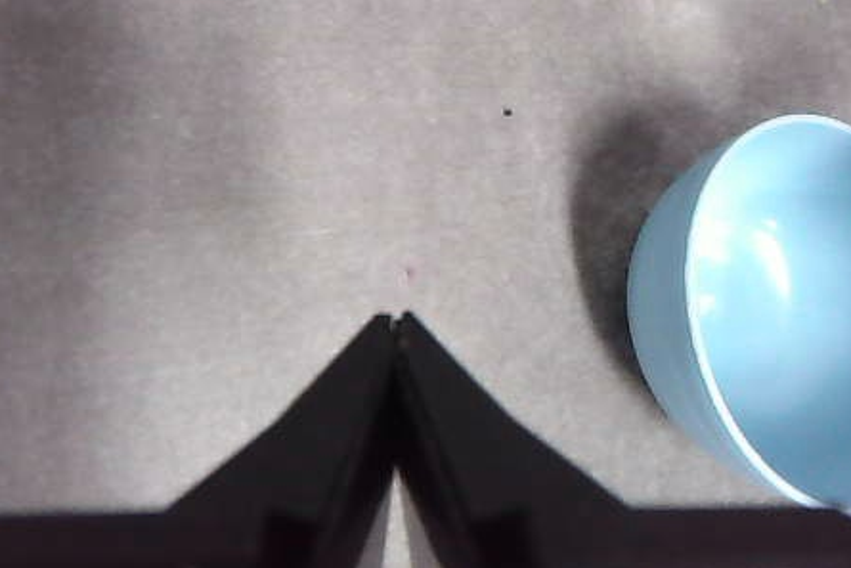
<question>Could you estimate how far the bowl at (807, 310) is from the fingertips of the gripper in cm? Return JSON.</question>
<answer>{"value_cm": 24.6}</answer>
